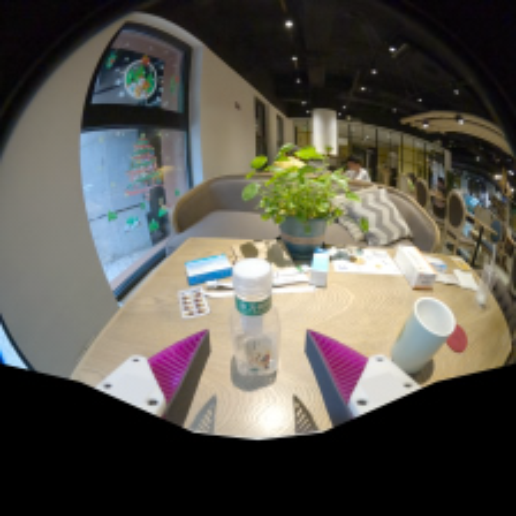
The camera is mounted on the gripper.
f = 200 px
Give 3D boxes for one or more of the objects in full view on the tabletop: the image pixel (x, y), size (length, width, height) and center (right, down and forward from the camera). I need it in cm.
1. clear pill bottle: [254, 321], [5.4, 4.2, 16.3], [-0.4, 8.6, 22.2] cm

